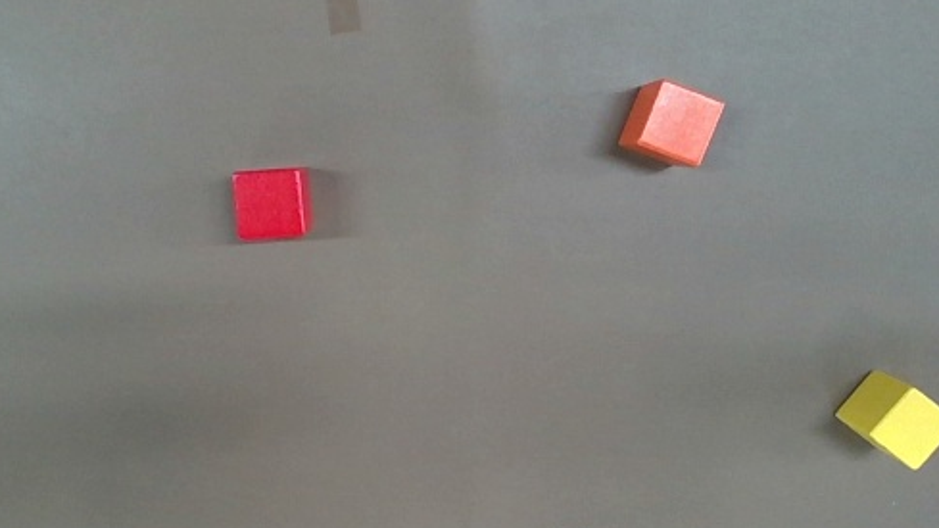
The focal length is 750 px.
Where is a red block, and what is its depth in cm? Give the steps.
Location: (269, 194)
Edge pixels: (234, 206), (309, 201)
Apparent size = √((309 − 234)² + (206 − 201)²) = 75 px
True size ≈ 5.4 cm
Distance = focal length × true size ÷ apparent size = 750 × 5.4 ÷ 75 = 54.0 cm
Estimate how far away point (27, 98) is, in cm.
57.4
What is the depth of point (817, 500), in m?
0.626
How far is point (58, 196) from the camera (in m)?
0.586
